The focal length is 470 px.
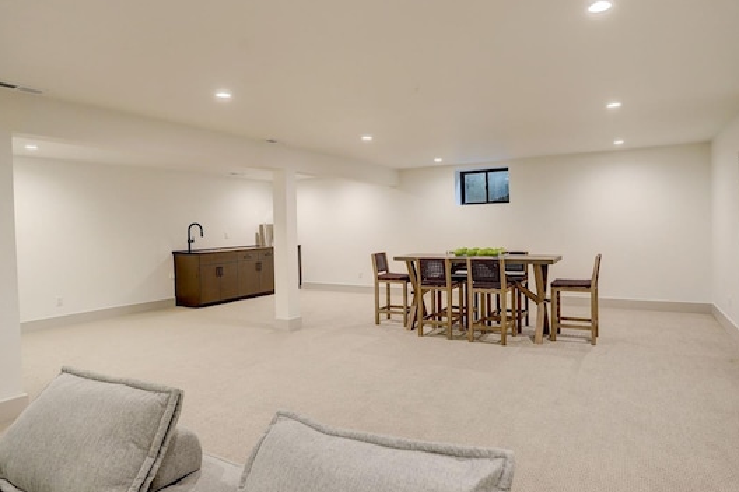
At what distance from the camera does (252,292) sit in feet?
27.7

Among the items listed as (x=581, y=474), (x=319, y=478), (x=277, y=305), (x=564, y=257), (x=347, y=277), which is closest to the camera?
(x=319, y=478)

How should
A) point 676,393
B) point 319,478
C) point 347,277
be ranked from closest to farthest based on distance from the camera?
point 319,478, point 676,393, point 347,277

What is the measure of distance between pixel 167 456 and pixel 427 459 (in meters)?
0.92

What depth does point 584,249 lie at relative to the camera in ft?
22.6

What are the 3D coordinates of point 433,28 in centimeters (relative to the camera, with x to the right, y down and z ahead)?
(34, -116, 242)

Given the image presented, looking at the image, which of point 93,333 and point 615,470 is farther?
point 93,333

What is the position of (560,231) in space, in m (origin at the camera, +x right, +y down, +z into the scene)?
(2.95, -0.23, 7.07)

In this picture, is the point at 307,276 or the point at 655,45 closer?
the point at 655,45

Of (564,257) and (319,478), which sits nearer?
(319,478)

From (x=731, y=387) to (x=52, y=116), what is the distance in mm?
5525

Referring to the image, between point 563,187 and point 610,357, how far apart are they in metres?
3.43

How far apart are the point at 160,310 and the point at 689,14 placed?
7.45 metres

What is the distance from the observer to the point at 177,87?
338 cm

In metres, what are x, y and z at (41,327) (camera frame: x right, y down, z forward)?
(-4.21, 1.04, 6.22)

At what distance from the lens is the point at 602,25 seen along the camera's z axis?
2.37 metres

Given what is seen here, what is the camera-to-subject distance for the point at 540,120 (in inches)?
182

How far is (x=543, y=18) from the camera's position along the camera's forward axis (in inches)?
90.2

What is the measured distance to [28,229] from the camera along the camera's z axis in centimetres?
616

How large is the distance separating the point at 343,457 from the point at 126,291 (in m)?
7.10

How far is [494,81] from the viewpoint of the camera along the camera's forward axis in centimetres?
332

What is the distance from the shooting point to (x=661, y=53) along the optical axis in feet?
9.07

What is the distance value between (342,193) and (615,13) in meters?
7.10
